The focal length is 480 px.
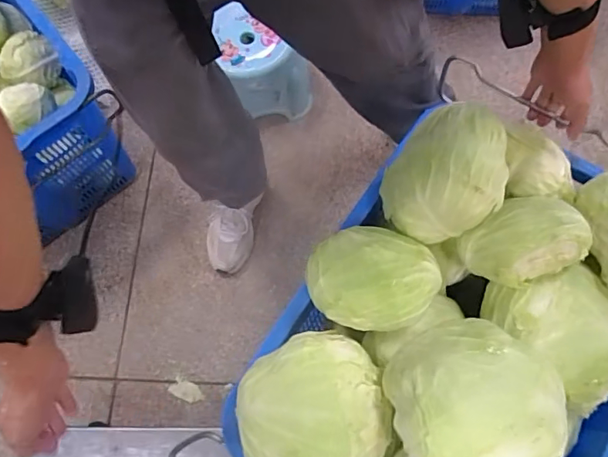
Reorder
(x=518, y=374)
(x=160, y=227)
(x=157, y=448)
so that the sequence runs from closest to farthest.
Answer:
(x=518, y=374), (x=157, y=448), (x=160, y=227)

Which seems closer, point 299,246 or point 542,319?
point 542,319

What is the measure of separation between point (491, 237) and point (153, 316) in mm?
738

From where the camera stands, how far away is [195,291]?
1094mm

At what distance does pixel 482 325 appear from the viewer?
58.3 cm

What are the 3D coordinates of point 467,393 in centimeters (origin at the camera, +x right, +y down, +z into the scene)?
(17.4, 17.5, 51.0)

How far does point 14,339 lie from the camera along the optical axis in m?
0.416

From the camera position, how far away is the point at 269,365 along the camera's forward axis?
1.982ft

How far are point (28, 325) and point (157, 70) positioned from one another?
13.60 inches

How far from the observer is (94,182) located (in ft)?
3.494

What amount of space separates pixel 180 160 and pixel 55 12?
2.768 ft

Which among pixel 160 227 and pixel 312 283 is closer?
pixel 312 283

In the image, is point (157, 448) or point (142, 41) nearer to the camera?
point (142, 41)

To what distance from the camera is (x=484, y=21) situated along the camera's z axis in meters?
1.312

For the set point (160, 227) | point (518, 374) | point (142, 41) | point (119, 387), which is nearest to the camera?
point (518, 374)

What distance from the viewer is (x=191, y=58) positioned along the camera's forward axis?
0.632 meters

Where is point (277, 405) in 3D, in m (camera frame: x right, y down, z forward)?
(-0.032, 0.212, 0.576)

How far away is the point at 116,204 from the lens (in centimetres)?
116.1

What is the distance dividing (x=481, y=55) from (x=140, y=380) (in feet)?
3.888

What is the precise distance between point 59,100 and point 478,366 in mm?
957

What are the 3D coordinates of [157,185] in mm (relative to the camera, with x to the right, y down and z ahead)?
(-358, -104, 1173)

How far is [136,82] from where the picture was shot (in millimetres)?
620

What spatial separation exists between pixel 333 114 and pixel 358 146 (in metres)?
0.114
